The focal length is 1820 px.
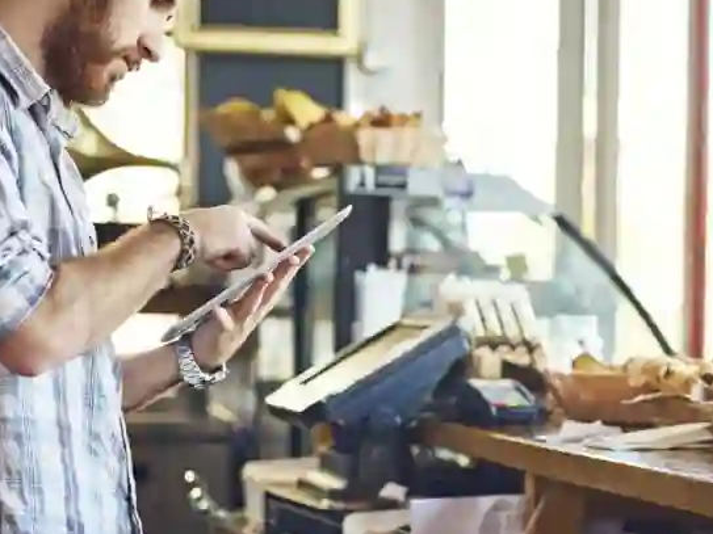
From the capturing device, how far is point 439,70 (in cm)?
545

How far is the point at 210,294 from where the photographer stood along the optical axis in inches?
184

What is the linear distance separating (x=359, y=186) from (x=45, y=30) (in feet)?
6.65

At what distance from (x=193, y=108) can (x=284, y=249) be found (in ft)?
10.2

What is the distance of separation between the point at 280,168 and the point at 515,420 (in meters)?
1.61

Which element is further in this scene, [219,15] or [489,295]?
[219,15]

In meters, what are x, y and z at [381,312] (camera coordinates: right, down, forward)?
(0.05, 0.10, 3.93)

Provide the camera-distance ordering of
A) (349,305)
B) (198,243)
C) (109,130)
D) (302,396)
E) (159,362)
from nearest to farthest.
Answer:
(198,243), (159,362), (302,396), (349,305), (109,130)

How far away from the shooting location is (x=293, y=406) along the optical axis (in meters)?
3.07

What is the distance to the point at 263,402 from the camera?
14.0ft

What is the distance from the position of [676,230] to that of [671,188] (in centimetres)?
13

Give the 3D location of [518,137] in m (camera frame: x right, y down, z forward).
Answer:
(0.50, -0.40, 5.61)

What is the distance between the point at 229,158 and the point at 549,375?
175 centimetres

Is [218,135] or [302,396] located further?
[218,135]

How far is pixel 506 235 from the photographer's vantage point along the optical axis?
500 centimetres

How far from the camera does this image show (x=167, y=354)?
227 centimetres

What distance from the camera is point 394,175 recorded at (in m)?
4.00

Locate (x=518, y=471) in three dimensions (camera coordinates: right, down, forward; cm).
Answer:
(26, 33, 293)

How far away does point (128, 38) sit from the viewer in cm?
198

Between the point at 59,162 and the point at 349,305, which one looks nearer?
the point at 59,162

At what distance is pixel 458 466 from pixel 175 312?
1784 millimetres

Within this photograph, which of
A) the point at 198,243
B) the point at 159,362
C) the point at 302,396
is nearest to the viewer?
the point at 198,243

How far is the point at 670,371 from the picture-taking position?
8.92 feet
